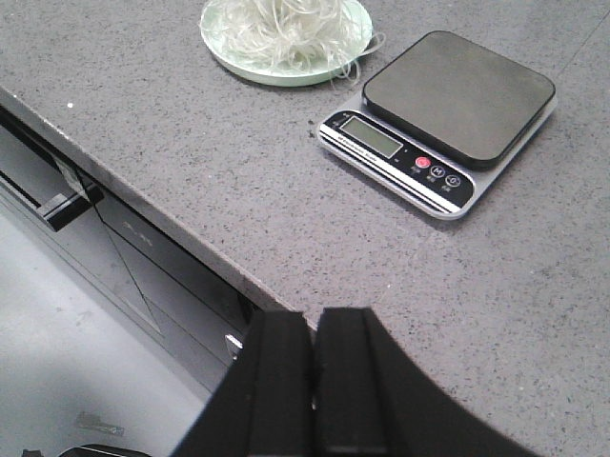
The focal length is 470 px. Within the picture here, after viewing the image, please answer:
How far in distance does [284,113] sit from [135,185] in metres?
0.15

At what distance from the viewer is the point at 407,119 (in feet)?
1.32

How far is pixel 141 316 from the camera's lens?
105.7 cm

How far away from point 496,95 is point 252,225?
248mm

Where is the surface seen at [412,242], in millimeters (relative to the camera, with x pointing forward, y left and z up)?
(371, -87, -20)

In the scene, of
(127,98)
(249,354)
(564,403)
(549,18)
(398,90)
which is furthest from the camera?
(549,18)

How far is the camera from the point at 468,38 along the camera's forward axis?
1.770 ft

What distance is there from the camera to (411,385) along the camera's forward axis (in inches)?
3.33

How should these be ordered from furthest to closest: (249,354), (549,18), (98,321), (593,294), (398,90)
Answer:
(98,321) → (549,18) → (398,90) → (593,294) → (249,354)

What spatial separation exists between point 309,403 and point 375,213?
0.996ft

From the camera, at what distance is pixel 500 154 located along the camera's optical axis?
0.38 m

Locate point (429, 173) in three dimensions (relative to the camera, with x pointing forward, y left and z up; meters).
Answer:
(0.385, -0.104, 0.036)

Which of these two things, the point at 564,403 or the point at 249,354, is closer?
the point at 249,354

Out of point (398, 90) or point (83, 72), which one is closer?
point (398, 90)

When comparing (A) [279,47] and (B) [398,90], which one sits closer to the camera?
(B) [398,90]

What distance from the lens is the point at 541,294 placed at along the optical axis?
0.35m

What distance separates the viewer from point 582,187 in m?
0.41

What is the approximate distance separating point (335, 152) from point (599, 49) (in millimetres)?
364

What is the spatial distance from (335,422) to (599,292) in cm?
34.4

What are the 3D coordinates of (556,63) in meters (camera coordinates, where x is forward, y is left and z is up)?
(0.518, -0.278, 0.169)

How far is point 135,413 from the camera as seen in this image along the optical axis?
112.4 cm

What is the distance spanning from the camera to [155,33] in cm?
52.0

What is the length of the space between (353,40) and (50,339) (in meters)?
1.14
